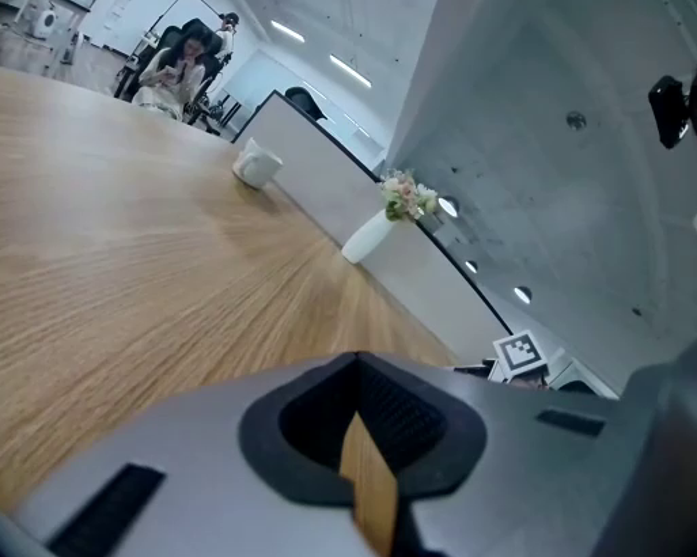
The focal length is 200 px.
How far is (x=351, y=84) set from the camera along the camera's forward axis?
3.546 meters

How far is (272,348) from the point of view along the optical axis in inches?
7.43

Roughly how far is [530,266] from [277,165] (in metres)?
6.399

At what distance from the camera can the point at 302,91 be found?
90.5 centimetres

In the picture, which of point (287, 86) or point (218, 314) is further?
point (287, 86)

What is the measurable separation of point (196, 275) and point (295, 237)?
28.1 cm

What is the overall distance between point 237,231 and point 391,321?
406 mm

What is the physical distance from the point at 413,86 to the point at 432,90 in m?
0.200

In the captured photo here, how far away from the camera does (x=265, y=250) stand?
0.989 feet

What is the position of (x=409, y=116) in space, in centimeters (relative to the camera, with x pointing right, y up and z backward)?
(76.2, 200.1, -200.9)

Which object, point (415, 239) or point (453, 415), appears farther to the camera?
point (415, 239)

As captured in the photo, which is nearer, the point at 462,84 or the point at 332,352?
the point at 332,352

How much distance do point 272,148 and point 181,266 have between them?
0.632m

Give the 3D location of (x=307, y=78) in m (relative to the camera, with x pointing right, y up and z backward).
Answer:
(-1.018, 4.709, -3.470)

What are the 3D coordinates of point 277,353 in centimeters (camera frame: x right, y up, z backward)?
(-6.7, -7.3, -18.9)

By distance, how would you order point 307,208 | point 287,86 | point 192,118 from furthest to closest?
point 287,86
point 192,118
point 307,208

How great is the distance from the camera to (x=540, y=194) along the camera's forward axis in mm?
2575

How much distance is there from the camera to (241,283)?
0.214m

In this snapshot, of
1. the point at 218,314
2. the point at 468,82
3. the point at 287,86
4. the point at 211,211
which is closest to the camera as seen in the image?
the point at 218,314

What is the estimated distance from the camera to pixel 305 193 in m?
0.643

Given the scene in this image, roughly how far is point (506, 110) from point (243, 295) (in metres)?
3.757

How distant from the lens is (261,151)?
380mm

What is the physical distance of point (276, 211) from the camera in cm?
45.9
